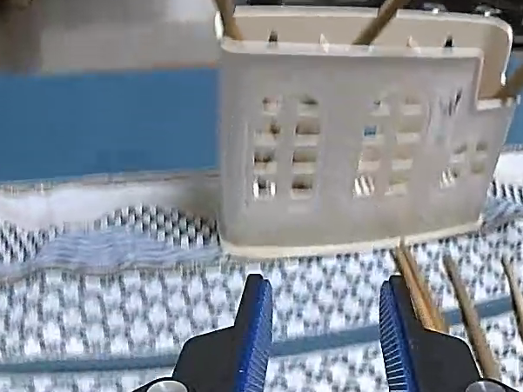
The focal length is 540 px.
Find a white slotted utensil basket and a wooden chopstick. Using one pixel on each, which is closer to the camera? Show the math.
White slotted utensil basket: pixel (345, 145), depth ≈ 31.0 cm
Wooden chopstick: pixel (379, 19), depth ≈ 26.7 cm
Depths: 26.7 < 31.0
Closer to the camera: wooden chopstick
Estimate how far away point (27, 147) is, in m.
0.405
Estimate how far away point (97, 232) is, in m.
0.338
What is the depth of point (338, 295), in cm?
32.1
